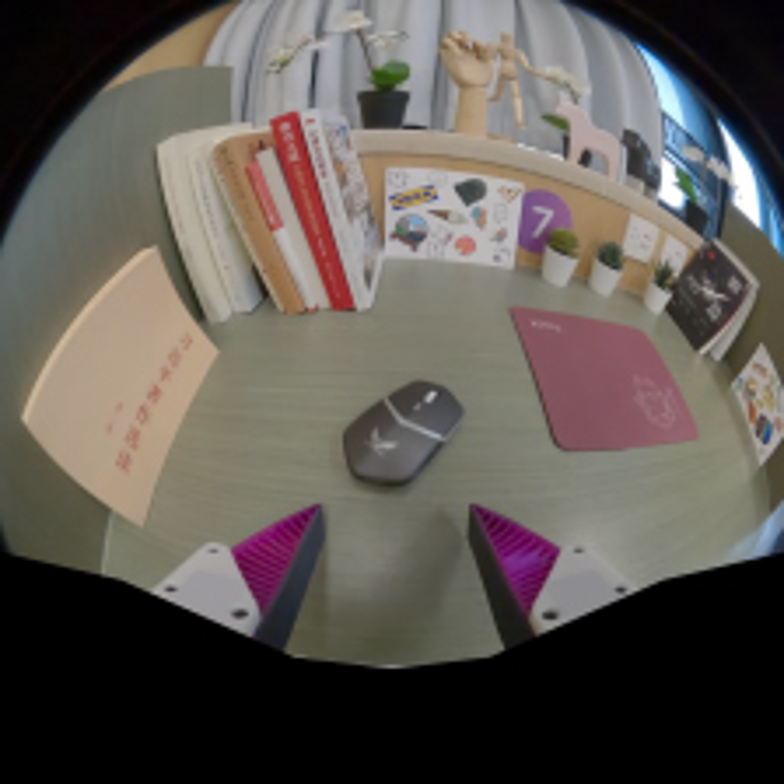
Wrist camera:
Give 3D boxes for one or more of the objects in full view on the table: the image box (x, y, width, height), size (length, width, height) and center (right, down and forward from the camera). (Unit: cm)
black computer mouse: [343, 382, 119, 104], [9.4, 5.9, 2.8], [0.9, 3.4, 23.3] cm

